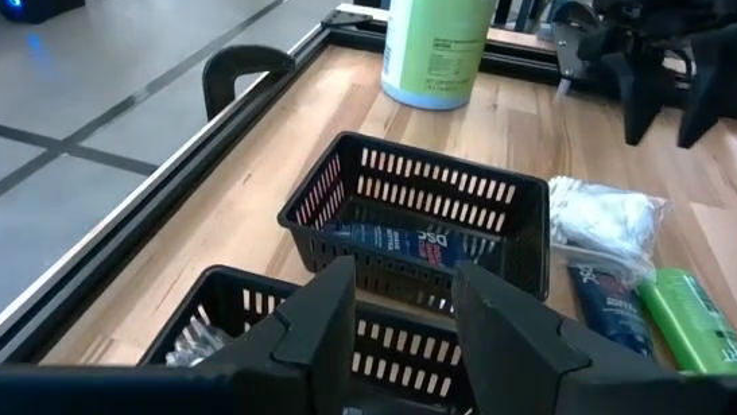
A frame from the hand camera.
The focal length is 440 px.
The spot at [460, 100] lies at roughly 49.2 cm from the camera.
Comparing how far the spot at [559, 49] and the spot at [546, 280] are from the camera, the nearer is the spot at [546, 280].
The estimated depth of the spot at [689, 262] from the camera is 33.9 cm.
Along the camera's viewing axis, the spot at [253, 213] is 34.2 cm out.
